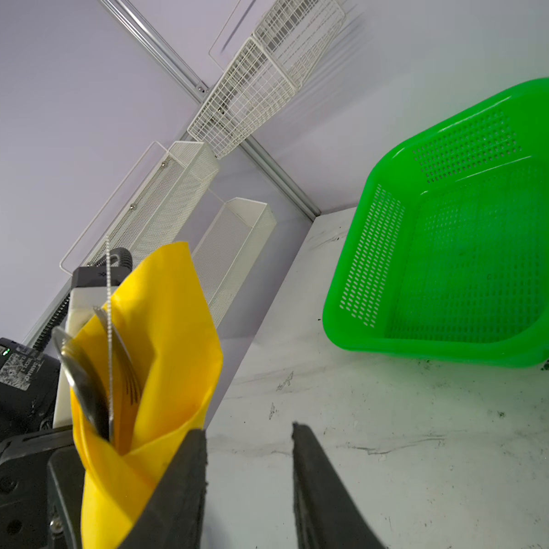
Q: What's the sideways correction so the jaws line up with the utensils @ [86, 375]?
Options: right: 54 mm | left: 54 mm
A: left: 54 mm
Q: In the wrist cam, what up/down offset separates the end effector's pointing axis from the utensils @ [86, 375]?
A: Up: 6 mm.
Q: After a 10 mm push forward along its pointing axis, is the end effector still shy of the utensils @ [86, 375]?
Options: No | Yes
A: Yes
